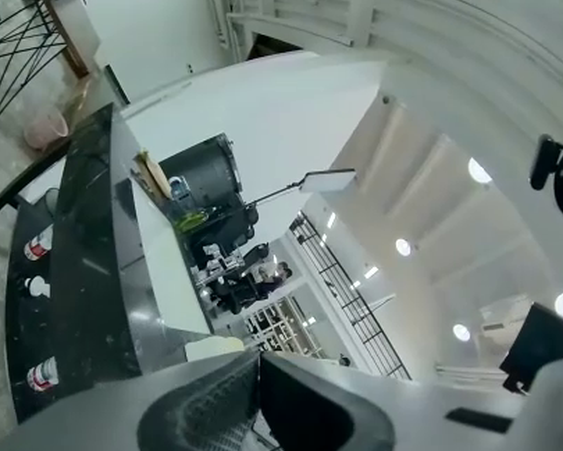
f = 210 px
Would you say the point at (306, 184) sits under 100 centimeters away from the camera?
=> No.
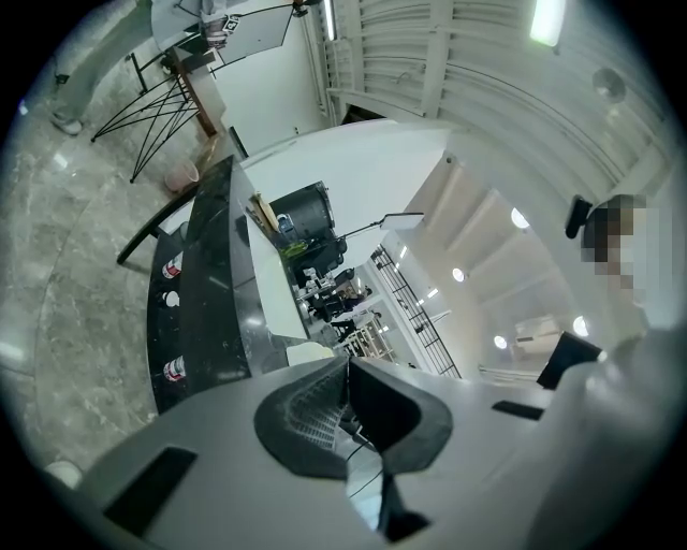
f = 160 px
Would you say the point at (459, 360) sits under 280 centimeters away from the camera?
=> No.
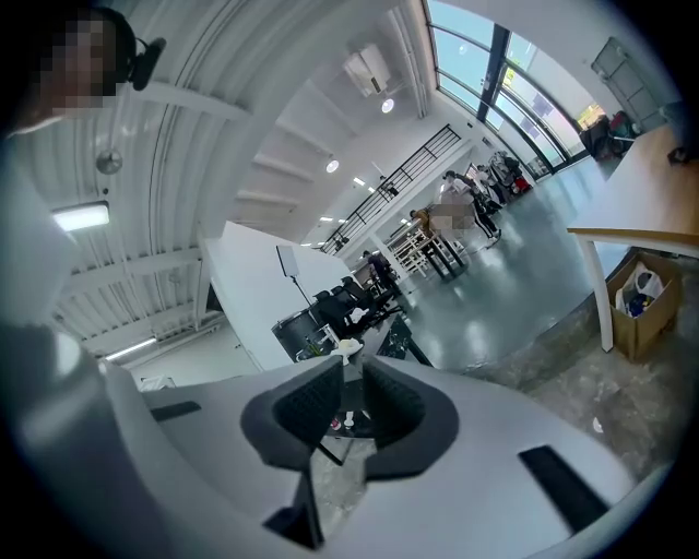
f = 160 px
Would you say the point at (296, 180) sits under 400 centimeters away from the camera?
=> No.
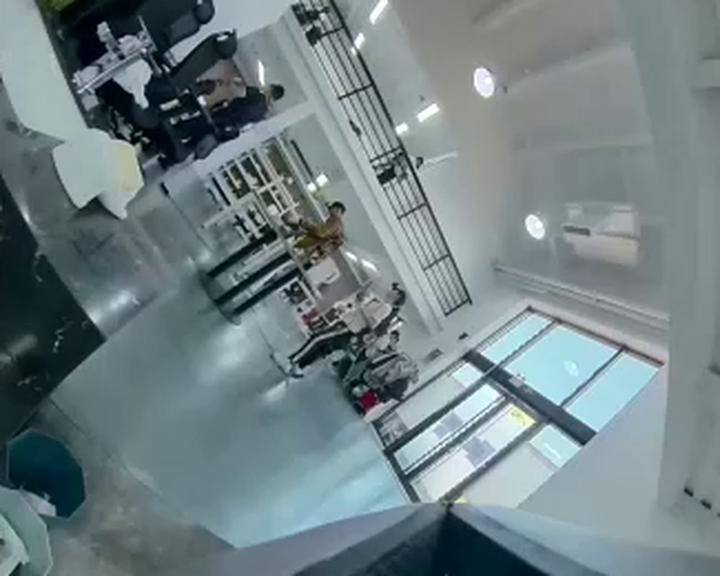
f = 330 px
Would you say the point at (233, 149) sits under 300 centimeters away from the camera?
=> No.
